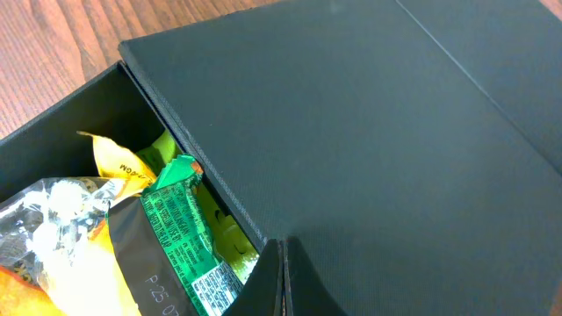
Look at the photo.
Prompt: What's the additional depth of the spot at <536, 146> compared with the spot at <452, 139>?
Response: roughly 3 cm

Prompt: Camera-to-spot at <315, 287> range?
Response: roughly 6 cm

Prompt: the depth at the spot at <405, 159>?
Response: roughly 13 cm

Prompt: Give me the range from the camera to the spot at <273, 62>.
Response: roughly 13 cm

